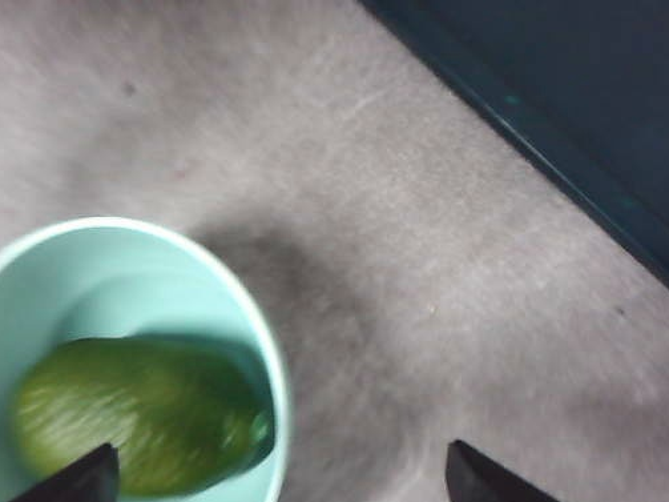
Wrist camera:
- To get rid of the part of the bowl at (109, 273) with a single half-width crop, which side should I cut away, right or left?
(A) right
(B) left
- (B) left
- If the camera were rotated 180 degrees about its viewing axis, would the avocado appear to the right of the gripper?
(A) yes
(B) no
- (A) yes
